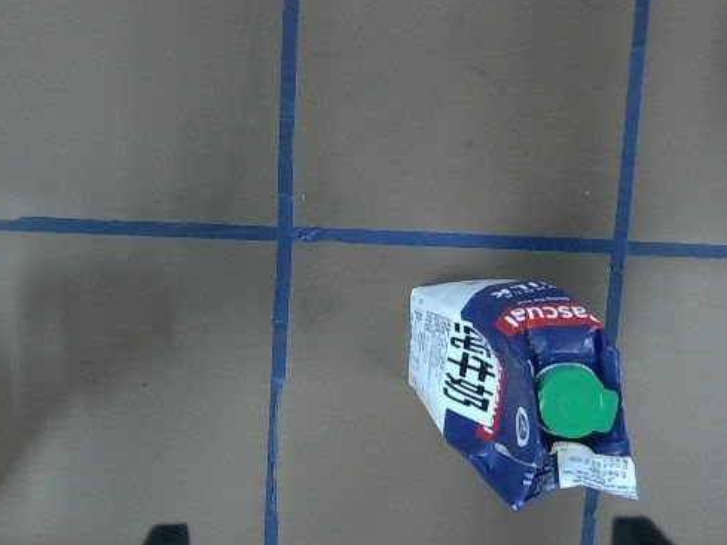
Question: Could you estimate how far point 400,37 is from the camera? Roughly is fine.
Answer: around 47 centimetres

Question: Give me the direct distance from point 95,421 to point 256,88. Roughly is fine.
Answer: around 26 centimetres

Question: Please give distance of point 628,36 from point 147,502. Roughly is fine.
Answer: around 47 centimetres

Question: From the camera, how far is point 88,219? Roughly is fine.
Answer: around 46 centimetres

